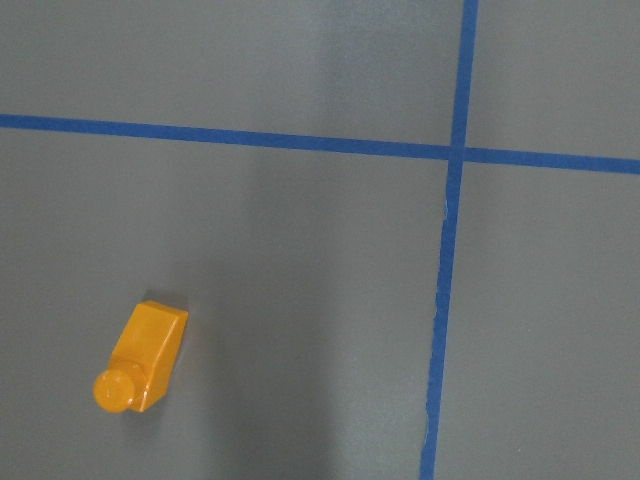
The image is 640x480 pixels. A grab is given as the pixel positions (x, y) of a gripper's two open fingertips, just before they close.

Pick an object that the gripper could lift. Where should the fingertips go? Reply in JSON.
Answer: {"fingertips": [[105, 341], [178, 366]]}

